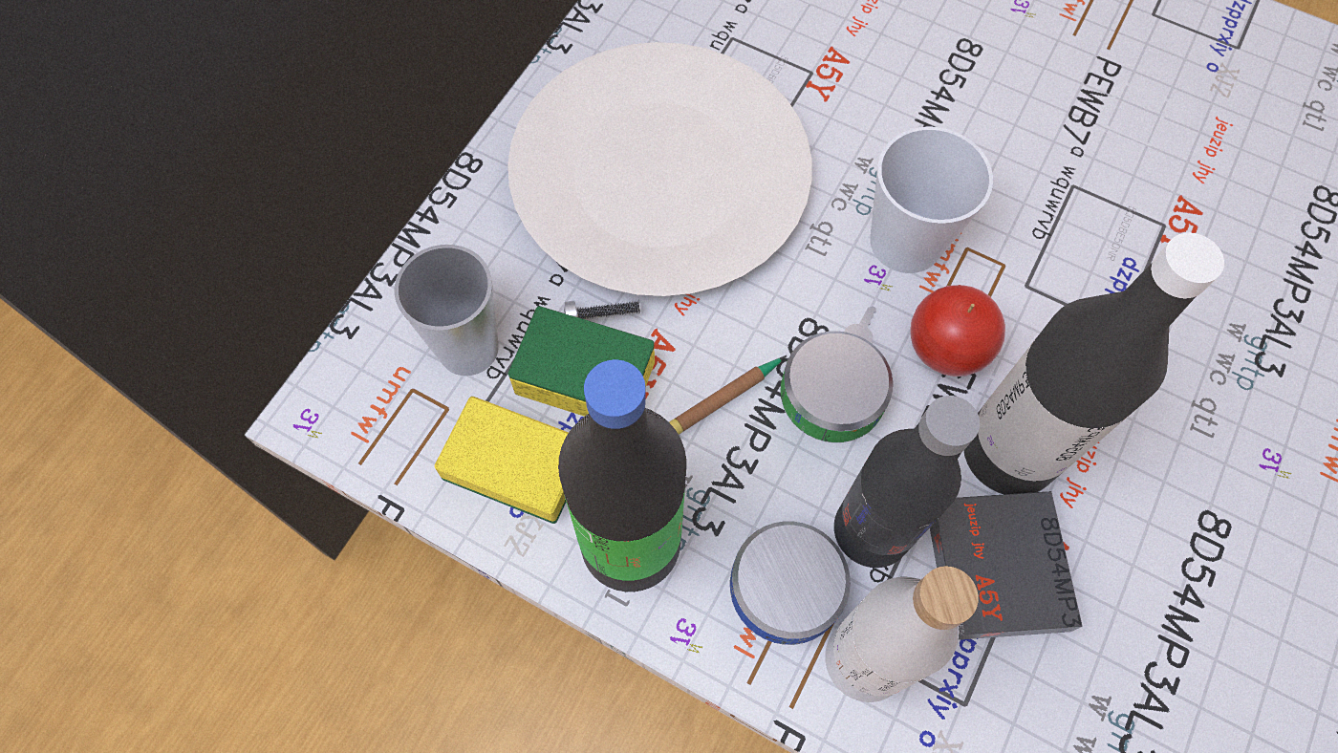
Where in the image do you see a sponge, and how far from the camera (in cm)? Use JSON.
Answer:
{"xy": [571, 356], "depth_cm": 79.0}

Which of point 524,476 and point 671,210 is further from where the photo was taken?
point 671,210

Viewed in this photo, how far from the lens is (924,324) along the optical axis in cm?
79.0

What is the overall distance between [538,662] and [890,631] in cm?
97.0

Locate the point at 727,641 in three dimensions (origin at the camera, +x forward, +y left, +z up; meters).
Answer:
(0.744, -0.043, -0.194)

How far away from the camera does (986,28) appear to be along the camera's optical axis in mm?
976

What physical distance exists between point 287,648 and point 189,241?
0.77 meters

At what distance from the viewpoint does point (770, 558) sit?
0.73 metres

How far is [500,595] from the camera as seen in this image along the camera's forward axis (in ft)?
4.92

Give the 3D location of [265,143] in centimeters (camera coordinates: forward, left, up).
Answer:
(93.8, 37.2, 21.5)

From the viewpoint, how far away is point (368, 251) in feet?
3.92

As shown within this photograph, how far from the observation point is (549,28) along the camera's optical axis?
134.9 cm

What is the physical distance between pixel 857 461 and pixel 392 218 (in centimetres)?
67.7

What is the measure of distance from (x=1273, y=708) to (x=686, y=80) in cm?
68.9

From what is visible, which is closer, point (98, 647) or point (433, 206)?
point (433, 206)

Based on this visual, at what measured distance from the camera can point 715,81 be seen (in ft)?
3.06

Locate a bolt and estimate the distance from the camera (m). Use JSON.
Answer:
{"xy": [601, 310], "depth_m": 0.835}

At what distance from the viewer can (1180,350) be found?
0.84 m
